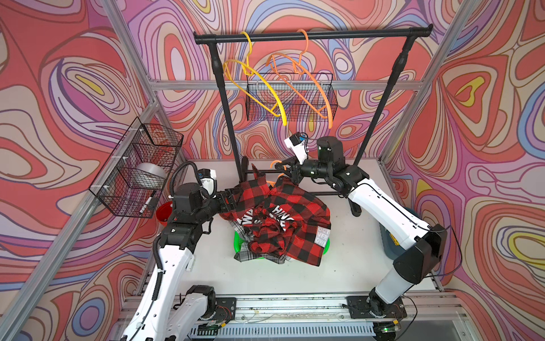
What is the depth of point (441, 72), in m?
0.84
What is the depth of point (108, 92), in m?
0.70
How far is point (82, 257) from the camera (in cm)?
59.8
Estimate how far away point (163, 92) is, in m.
0.94
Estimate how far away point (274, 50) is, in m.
0.83
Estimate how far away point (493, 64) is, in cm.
63.2
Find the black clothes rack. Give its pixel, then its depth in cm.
(406, 33), 59.9 cm
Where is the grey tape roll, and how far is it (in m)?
(152, 175), 0.713 m
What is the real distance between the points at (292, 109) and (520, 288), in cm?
98.4
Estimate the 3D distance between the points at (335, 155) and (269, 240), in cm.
37.7
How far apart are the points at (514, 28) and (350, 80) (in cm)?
47.7
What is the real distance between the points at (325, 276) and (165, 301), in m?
0.61
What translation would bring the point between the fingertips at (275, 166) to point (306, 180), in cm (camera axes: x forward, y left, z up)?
-4.6, -9.9, -4.6
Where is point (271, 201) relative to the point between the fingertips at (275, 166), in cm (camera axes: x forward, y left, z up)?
4.9, 1.5, -12.3
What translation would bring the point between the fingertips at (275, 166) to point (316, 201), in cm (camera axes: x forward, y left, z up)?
0.7, -14.0, -12.1
